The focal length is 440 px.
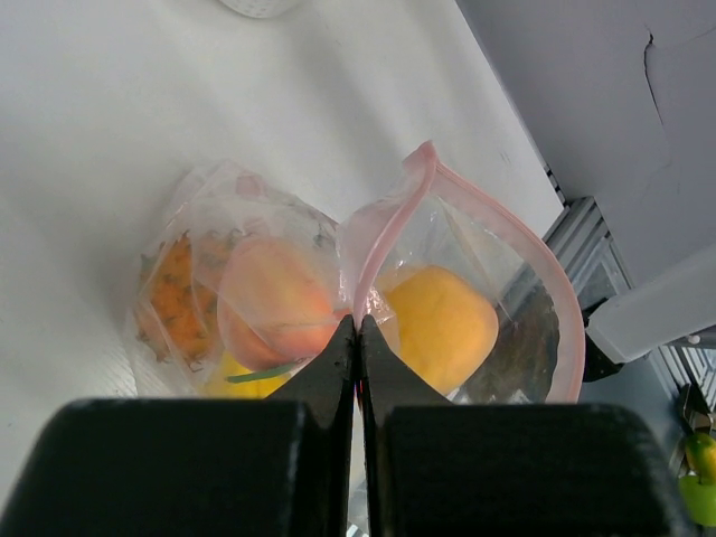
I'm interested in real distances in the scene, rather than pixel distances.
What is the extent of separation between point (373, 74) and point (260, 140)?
16.6cm

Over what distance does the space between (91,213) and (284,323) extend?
0.22 m

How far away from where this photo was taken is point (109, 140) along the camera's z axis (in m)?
0.35

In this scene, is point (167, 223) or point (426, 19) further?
point (426, 19)

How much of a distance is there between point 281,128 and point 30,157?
0.679 feet

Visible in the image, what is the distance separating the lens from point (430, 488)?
0.03 meters

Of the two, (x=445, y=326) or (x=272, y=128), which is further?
(x=272, y=128)

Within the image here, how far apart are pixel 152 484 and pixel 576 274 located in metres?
0.74

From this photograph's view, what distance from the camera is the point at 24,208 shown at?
1.051 feet

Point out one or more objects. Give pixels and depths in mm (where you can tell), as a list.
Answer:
- yellow fruit [252,386]
- yellow-orange fruit [442,326]: 235 mm
- orange pineapple [179,297]
- pink-red zipper [387,229]
- bag [280,224]

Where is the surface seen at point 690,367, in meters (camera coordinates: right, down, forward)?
(0.661, 0.206, 0.860)

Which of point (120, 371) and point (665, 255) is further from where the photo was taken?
point (665, 255)

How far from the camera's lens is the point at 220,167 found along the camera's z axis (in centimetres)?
39.9

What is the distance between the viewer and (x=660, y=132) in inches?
23.42

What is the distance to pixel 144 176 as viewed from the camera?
36.5cm

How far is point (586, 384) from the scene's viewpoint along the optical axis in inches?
26.47

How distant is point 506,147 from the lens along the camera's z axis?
615 millimetres

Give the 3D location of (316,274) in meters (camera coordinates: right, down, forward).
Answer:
(-0.024, 0.005, 0.249)
